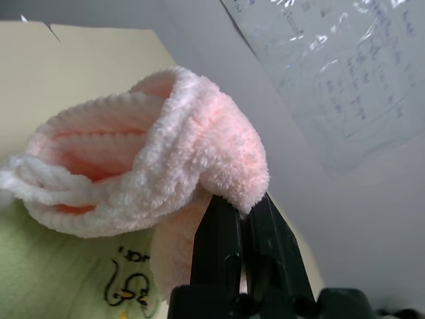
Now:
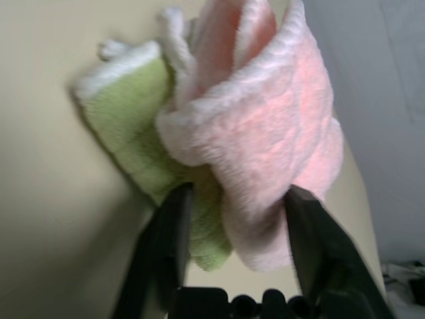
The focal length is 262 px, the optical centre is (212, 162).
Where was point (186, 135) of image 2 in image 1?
moved
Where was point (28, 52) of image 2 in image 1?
out of view
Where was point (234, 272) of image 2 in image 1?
out of view
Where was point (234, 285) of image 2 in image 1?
out of view
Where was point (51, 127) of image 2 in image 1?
out of view
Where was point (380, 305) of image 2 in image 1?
on the gripper
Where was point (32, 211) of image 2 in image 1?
out of view
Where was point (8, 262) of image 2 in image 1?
out of view
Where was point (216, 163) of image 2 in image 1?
moved
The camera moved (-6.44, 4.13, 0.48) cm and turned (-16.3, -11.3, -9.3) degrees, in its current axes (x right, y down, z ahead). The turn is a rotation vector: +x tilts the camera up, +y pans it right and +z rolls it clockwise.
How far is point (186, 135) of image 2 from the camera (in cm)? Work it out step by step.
Same point in image 1: it moved, so can't triangulate
Estimated depth ≈ 9.7 cm
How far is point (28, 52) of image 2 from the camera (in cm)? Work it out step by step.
Same point in image 1: out of view, so can't triangulate
Estimated depth ≈ 11.9 cm
